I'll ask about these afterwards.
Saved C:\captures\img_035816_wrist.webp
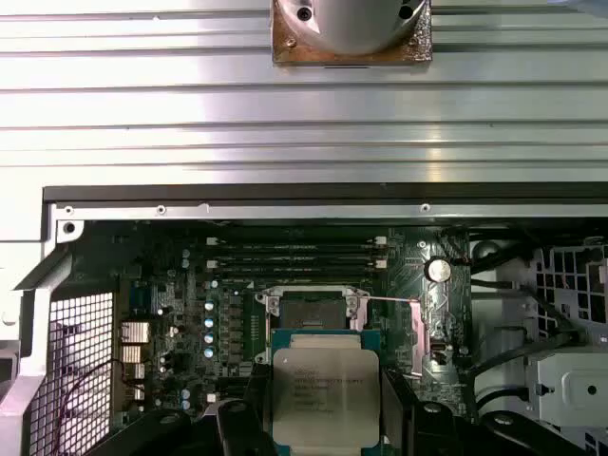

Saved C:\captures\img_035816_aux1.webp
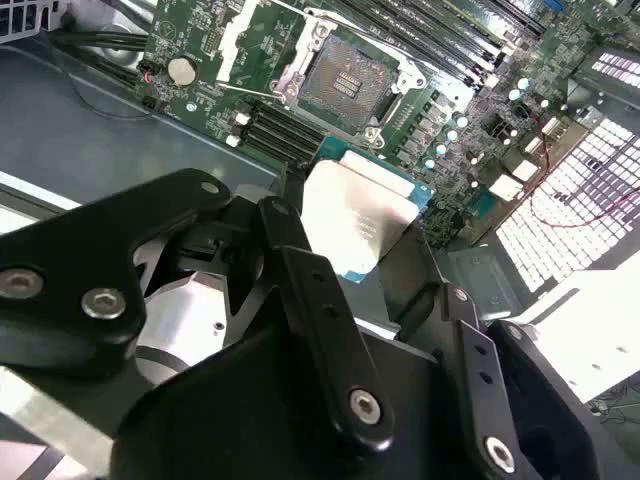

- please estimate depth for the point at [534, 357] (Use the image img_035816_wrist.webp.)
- around 25.8 cm
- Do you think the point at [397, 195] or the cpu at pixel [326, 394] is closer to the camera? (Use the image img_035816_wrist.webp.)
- the cpu at pixel [326, 394]
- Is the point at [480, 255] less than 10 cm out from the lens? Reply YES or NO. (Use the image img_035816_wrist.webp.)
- NO
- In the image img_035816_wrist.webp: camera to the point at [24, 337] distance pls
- around 20.8 cm
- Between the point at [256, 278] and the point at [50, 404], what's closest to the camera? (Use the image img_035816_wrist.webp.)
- the point at [50, 404]
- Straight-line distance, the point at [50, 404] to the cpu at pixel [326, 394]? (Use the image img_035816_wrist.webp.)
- around 18.8 cm
